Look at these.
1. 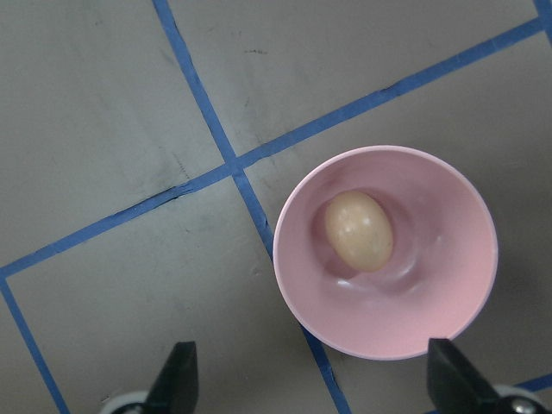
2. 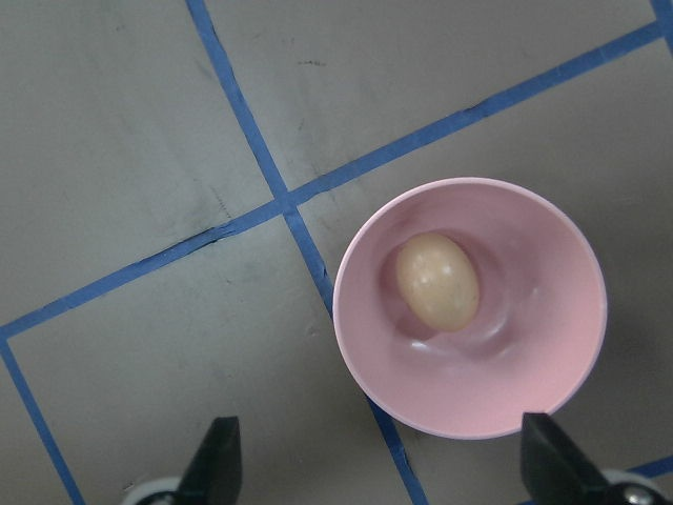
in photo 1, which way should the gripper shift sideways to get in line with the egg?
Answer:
Right.
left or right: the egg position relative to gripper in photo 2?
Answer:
Right.
